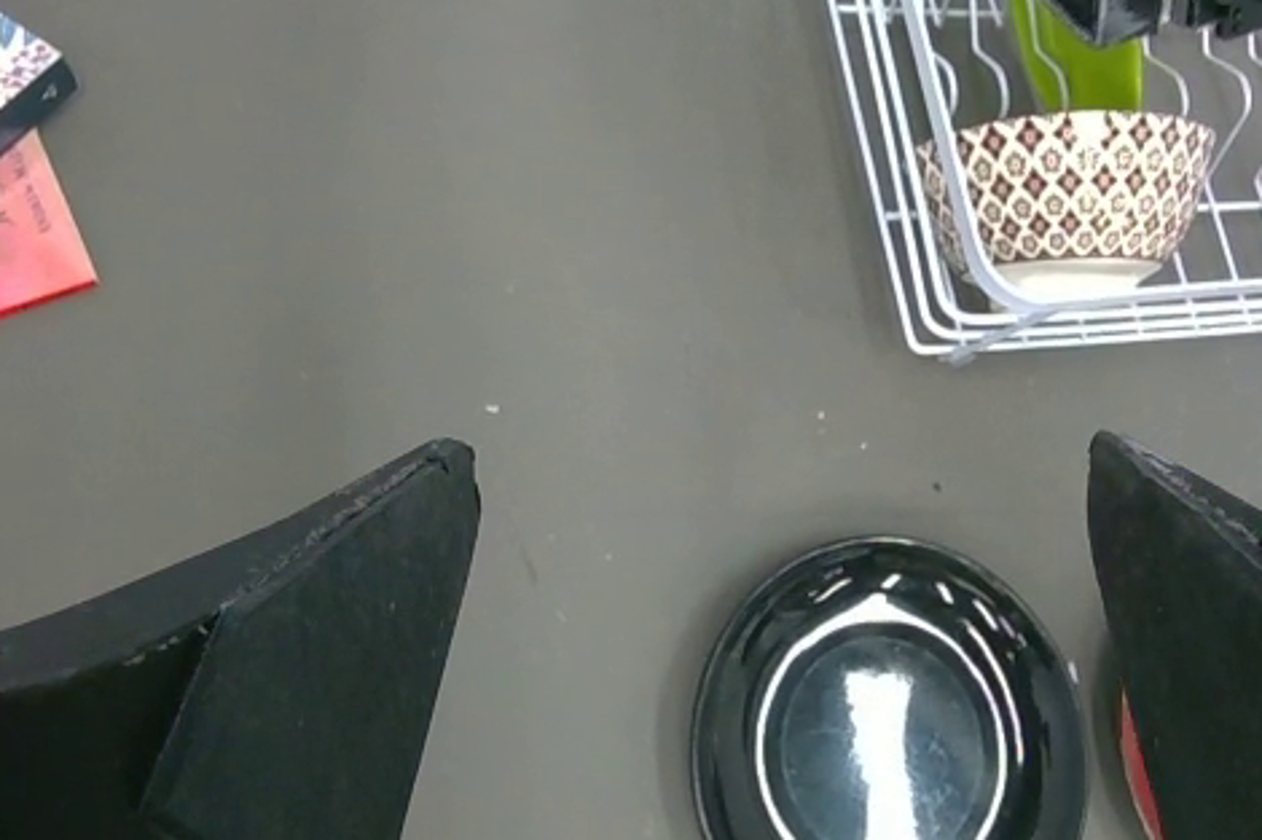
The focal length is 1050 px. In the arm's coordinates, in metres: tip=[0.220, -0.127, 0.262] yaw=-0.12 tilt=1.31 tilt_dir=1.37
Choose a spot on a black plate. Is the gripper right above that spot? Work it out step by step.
Black plate: pixel (884, 720)
Spot straight below the gripper: (582, 665)
Error right in the image ≈ 0.110 m
Error up in the image ≈ -0.016 m
Image right, in the arm's axes = (cos(yaw), sin(yaw)) = (cos(-0.12), sin(-0.12)) = (0.993, -0.120)
Image up, in the arm's axes = (-sin(yaw), cos(yaw)) = (0.120, 0.993)
Move = error right × image right + error up × image up = 0.110 × (0.993, -0.120) + (-0.016) × (0.120, 0.993) = (0.107, -0.029) m
New position = tip + move = (0.220, -0.127) + (0.107, -0.029) = (0.327, -0.156) m
Length of the move = √(0.107² + (-0.029)²) = 0.111 m
Lined up (within 0.02 m)? 0.111 ≥ 0.02, so no
